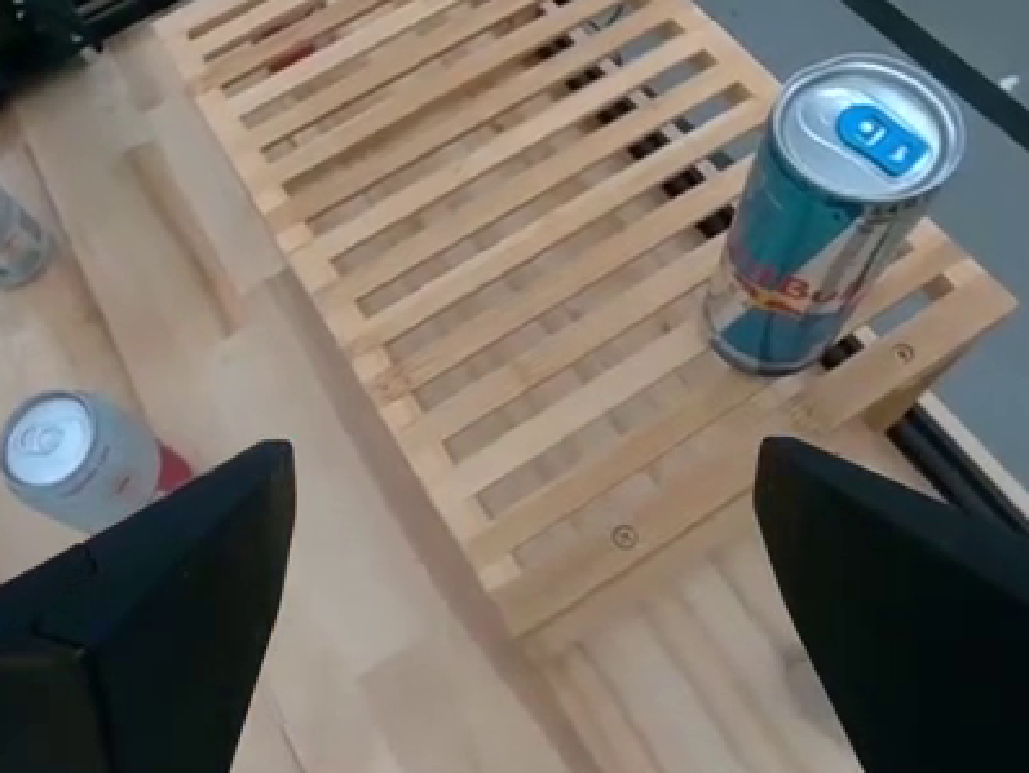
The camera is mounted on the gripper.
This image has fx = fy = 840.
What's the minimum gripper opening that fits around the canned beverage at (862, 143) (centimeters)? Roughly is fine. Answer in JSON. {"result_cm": 5}
